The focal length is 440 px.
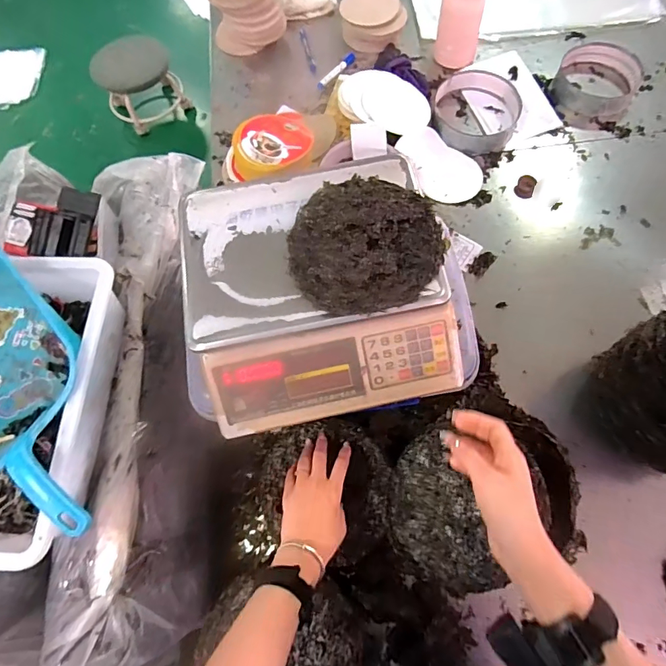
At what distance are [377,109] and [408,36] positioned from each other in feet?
1.022

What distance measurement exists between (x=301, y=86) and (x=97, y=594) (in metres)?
1.042

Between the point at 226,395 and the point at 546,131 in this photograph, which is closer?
the point at 226,395

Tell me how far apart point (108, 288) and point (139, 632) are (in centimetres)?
41.1

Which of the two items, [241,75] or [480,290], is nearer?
[480,290]

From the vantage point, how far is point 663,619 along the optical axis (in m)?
0.643

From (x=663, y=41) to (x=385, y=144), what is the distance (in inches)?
31.67

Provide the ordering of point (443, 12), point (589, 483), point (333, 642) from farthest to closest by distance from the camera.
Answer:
point (443, 12) > point (589, 483) > point (333, 642)

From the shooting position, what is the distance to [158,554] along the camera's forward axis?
58.6 cm

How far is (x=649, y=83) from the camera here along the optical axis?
0.988 m

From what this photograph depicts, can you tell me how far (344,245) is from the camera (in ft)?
1.710

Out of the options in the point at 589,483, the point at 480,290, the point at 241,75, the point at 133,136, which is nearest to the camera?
the point at 589,483

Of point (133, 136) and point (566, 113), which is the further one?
point (133, 136)

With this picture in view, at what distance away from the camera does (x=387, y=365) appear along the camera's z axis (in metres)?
0.568

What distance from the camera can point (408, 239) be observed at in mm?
541

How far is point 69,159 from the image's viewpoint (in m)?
1.740

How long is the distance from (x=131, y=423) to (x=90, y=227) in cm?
29.7

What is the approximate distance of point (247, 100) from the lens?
1015mm

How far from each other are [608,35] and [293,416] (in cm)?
121.7

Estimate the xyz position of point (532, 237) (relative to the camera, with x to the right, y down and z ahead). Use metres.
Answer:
(0.400, -0.192, 0.862)

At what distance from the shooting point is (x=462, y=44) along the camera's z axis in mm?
983

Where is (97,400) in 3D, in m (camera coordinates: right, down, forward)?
(-0.298, 0.084, 0.579)

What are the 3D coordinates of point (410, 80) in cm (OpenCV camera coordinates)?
(17.6, -57.5, 97.8)
